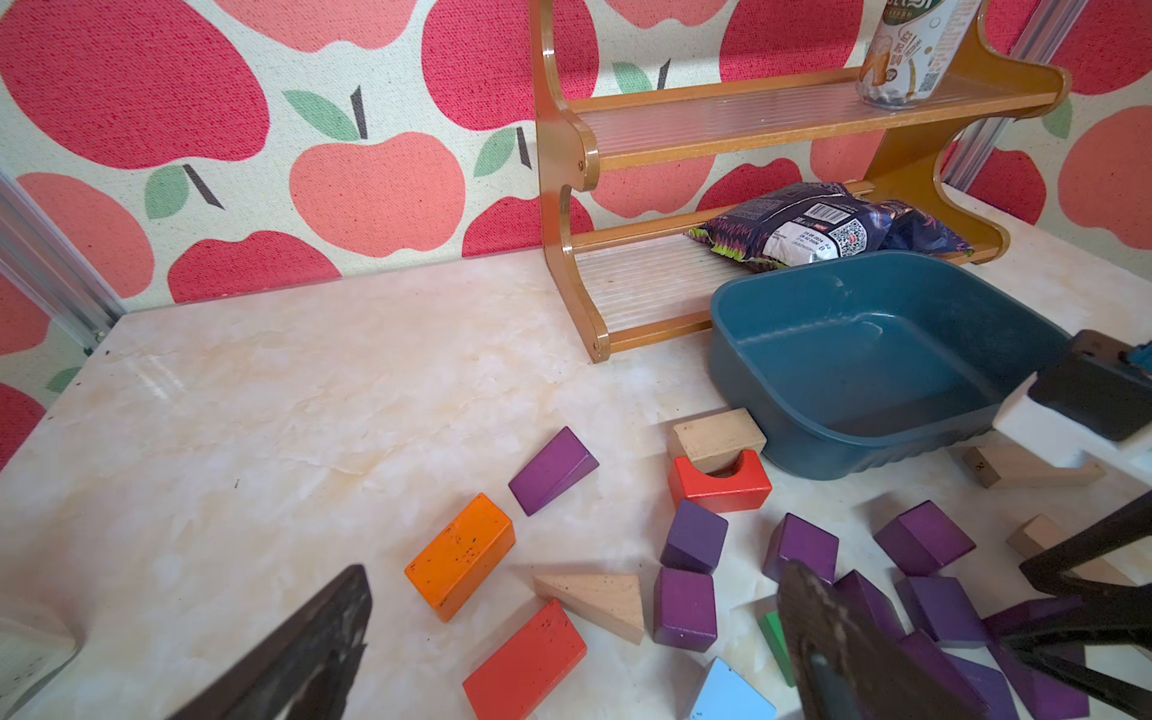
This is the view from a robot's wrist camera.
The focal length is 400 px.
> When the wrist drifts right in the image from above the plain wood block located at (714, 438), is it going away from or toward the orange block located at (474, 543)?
away from
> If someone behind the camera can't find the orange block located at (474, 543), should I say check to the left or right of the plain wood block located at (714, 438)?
left
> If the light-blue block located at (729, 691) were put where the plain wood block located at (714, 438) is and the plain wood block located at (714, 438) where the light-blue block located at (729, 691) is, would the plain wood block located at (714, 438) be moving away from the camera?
no
